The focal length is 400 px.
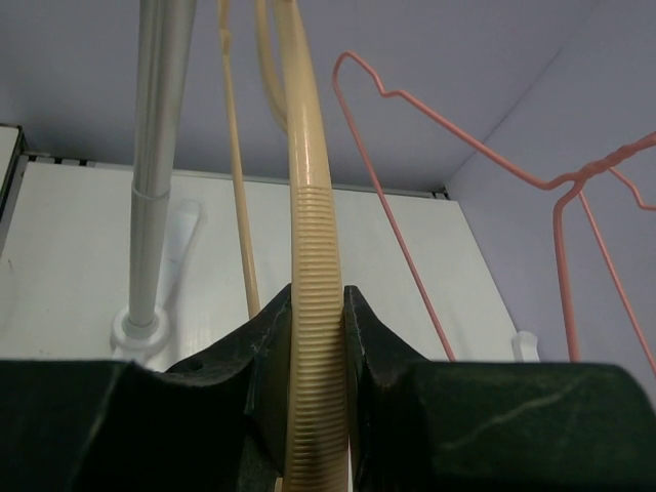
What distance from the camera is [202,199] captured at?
582 millimetres

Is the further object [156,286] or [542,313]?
[542,313]

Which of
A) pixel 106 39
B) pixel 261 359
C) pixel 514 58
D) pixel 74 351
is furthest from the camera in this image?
pixel 514 58

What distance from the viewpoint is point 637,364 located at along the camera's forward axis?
49.0 cm

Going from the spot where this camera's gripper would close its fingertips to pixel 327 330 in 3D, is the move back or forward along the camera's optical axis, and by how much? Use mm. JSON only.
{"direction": "back", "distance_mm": 51}

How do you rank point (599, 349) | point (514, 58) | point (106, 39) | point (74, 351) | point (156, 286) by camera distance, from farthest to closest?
1. point (514, 58)
2. point (599, 349)
3. point (106, 39)
4. point (74, 351)
5. point (156, 286)

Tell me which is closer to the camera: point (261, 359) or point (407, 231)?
point (261, 359)

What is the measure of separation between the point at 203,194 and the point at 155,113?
0.398 metres

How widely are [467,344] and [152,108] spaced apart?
21.35 inches

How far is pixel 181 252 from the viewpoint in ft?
1.657

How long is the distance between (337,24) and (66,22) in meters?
0.310

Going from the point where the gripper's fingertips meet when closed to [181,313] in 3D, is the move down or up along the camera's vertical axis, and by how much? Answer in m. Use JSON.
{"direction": "down", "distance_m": 0.065}

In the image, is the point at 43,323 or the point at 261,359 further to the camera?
the point at 43,323

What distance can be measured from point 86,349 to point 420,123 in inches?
22.51

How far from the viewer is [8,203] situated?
47.5 cm

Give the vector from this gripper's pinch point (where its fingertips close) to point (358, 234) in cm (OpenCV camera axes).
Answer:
(4.0, -3.3, 50.5)

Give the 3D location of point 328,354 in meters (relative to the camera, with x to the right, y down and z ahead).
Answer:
(-0.002, 0.023, 0.083)

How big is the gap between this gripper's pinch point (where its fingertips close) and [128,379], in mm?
117

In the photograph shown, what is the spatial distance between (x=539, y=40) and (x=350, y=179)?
0.369 metres

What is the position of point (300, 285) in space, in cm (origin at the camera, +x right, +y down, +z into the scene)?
(-1.1, 1.2, 11.8)

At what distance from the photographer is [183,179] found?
59.1cm

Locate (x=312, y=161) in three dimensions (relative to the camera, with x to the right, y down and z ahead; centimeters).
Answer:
(-0.8, -2.7, 13.4)

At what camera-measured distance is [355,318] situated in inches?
4.14

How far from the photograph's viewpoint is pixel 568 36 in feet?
1.936

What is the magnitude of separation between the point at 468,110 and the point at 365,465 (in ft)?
2.364

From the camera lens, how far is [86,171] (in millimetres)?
540

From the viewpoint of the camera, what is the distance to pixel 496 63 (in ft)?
1.979
